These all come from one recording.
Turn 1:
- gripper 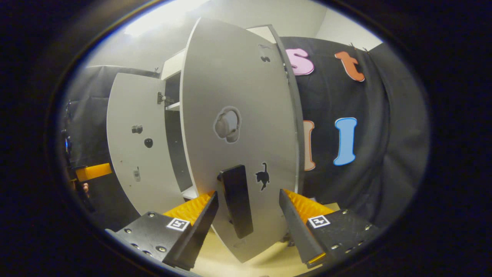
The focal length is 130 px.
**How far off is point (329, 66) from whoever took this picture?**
about 45.6 cm

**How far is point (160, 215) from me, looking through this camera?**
about 6.4 cm

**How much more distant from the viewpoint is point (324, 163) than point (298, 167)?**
about 27.4 cm

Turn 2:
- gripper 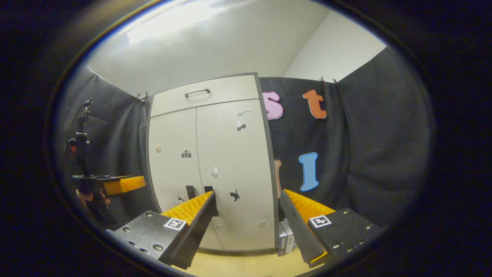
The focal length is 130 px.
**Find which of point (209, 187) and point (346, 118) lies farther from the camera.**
point (346, 118)

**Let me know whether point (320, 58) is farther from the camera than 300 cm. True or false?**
false

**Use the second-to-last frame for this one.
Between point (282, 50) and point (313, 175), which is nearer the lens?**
point (282, 50)

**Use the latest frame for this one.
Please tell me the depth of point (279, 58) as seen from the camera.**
about 199.8 cm

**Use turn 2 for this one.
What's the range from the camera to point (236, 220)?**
about 36.8 cm

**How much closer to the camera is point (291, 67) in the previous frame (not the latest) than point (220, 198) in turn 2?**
12.2 cm

